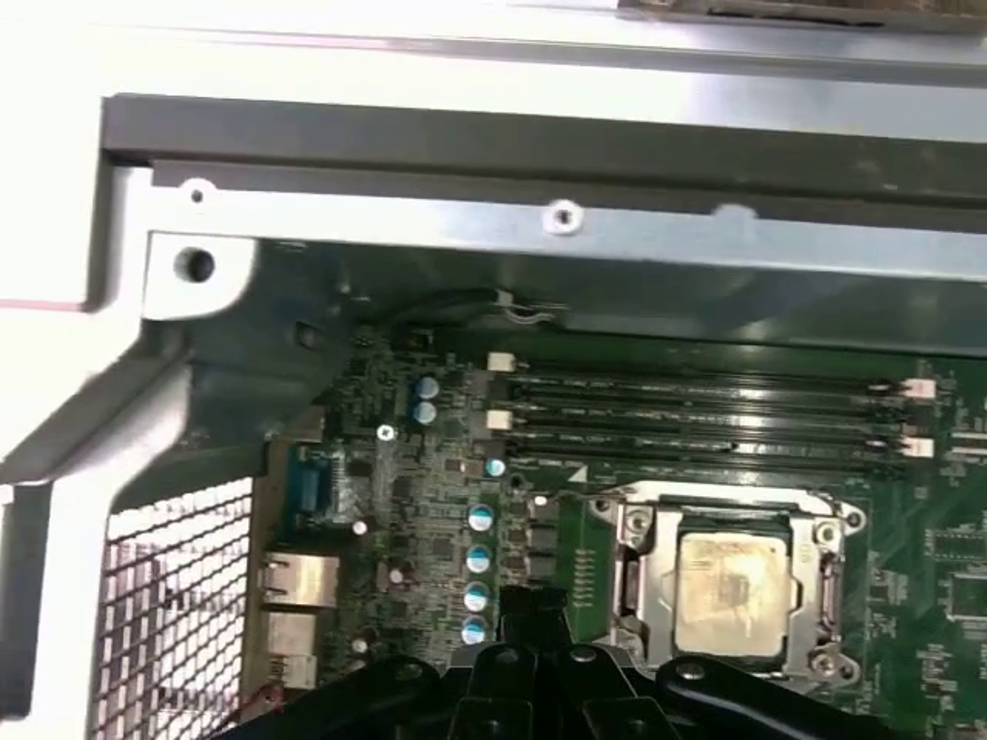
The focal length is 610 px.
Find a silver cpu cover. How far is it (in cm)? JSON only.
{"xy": [728, 571], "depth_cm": 21.8}
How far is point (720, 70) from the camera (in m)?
0.261
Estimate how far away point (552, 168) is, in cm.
8.1
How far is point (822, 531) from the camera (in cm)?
22.1
